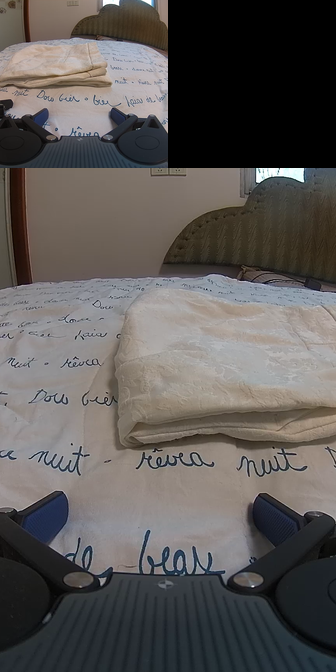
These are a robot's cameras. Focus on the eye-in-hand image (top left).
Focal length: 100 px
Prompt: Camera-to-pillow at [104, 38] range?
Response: approximately 111.4 centimetres

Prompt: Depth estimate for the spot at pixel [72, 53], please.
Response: approximately 28.4 centimetres

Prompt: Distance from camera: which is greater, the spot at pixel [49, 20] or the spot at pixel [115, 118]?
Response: the spot at pixel [49, 20]

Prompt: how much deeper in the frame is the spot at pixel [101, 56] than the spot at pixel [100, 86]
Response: approximately 5.3 centimetres

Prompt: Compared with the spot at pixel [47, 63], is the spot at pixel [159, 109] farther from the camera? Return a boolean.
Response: false

